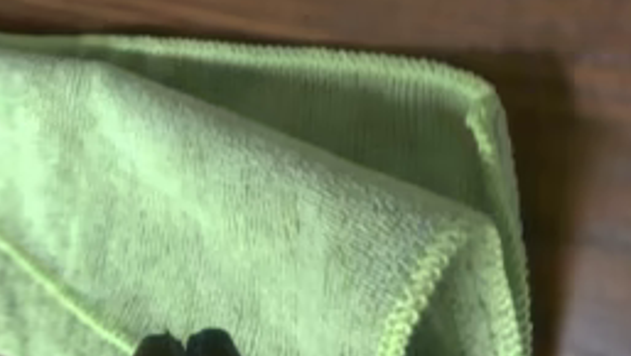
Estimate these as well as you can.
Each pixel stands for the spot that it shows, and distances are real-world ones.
straight-line distance the point at (150, 200) to the point at (190, 313) ... 3.4 cm
the point at (146, 190) to the point at (585, 133) depth separation ... 4.9 cm
measured depth of the point at (497, 288) ... 17.3 cm
nearer item, the point at (615, 55) vs the point at (150, 200) ... the point at (615, 55)
lens-to-point at (190, 313) distance ... 22.8 cm
the point at (15, 89) depth value ... 25.0 cm
